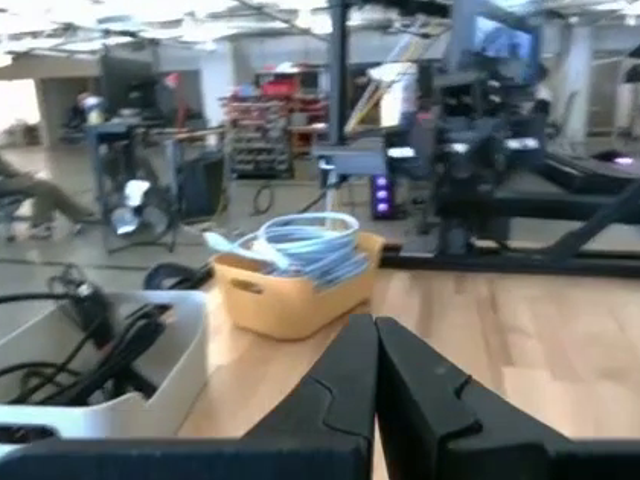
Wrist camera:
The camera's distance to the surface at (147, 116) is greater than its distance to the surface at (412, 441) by eleven feet.
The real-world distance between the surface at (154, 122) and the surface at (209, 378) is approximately eleven feet.
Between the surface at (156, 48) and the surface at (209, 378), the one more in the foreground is the surface at (209, 378).
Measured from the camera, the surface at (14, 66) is thirteen feet away.
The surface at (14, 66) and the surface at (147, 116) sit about four feet from each other.
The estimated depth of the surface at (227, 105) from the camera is twelve feet.
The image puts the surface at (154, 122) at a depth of twelve feet.
